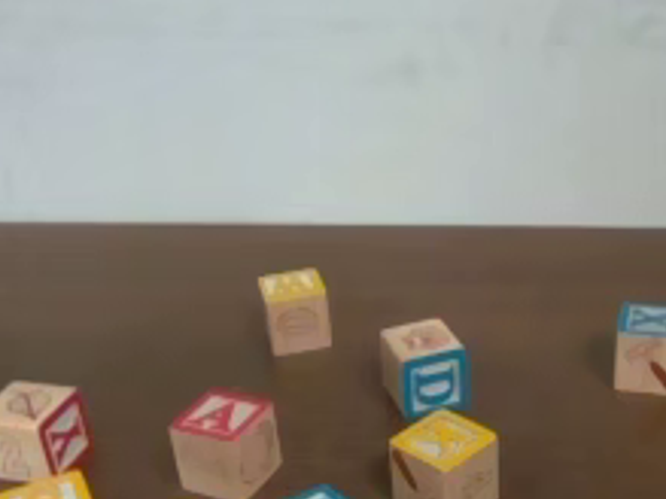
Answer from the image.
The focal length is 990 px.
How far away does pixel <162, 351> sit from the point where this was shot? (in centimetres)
About 52.0 cm.
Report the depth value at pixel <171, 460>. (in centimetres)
About 42.9 cm.
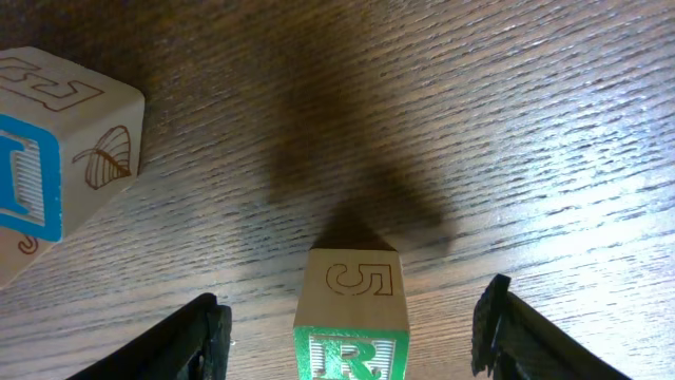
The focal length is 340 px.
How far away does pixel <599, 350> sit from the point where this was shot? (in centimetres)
About 13.1 cm.
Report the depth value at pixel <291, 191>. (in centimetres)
About 10.4 cm.
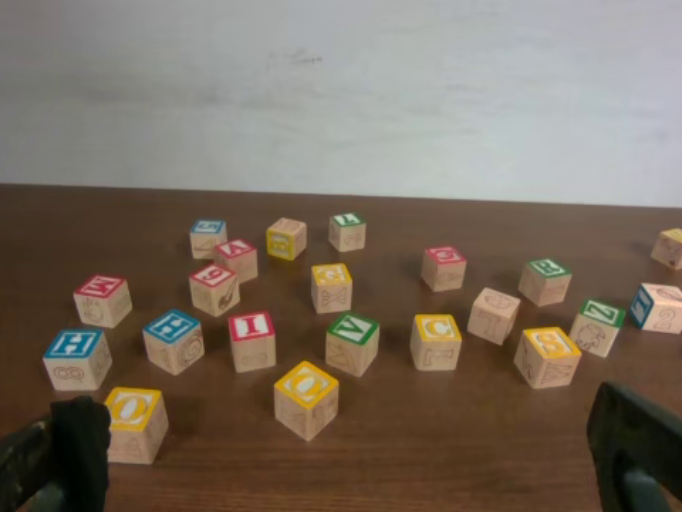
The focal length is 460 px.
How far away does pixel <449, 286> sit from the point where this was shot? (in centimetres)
About 44.8 cm.
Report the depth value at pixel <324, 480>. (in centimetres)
About 26.6 cm.
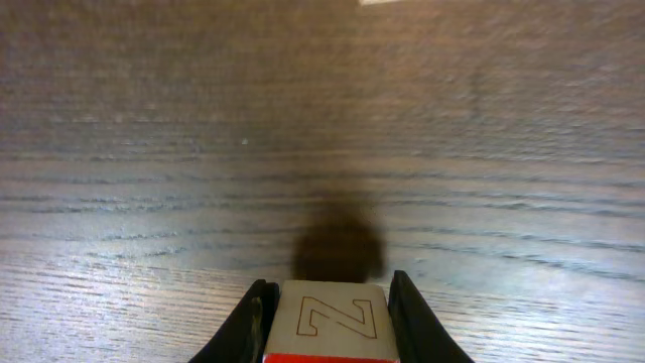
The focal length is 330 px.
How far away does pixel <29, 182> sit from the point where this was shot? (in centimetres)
About 10.4 cm.
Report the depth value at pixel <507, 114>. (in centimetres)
About 9.0 cm.
